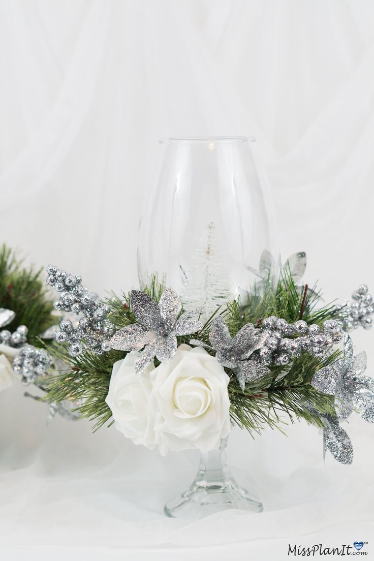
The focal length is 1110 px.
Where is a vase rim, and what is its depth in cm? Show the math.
Location: (206, 139)
Opposite edges: (158, 139), (255, 138)
Span in pixels = √((255 - 158)² + (139 - 138)²) = 97 px
True span ≈ 7.9 cm
Depth = focal length · true span / span in pixels = 1110 · 7.9 / 97 = 90.4 cm
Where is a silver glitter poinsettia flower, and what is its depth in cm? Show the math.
Location: (155, 328)
Opposite edges: (120, 350), (199, 307)
Span in pixels = √((199 - 120)² + (350 - 307)²) = 90 px
True span ≈ 7.2 cm
Depth = focal length · true span / span in pixels = 1110 · 7.2 / 90 = 88.8 cm
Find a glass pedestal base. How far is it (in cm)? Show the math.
Location: (212, 490)
Opposite edges: (163, 510), (234, 480)
Span in pixels = √((234 - 163)² + (510 - 480)²) = 77 px
True span ≈ 6.7 cm
Depth = focal length · true span / span in pixels = 1110 · 6.7 / 77 = 96.6 cm
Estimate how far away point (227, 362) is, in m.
0.88
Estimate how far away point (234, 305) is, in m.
0.92
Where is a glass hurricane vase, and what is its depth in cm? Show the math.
Location: (210, 260)
Opposite edges: (207, 139), (210, 512)
Span in pixels = √((210 - 207)² + (512 - 139)²) = 373 px
True span ≈ 30.9 cm
Depth = focal length · true span / span in pixels = 1110 · 30.9 / 373 = 92.0 cm
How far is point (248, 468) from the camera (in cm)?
106.4
